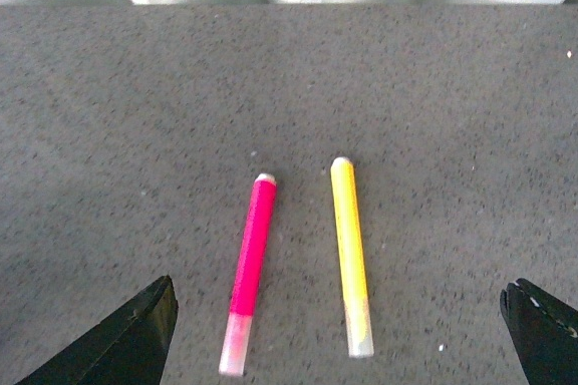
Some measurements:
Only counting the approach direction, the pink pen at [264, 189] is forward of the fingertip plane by 0.17 m.
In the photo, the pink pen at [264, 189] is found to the left of the gripper.
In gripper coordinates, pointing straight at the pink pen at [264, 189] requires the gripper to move down.
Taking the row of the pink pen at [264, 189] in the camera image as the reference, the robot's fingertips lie below it.
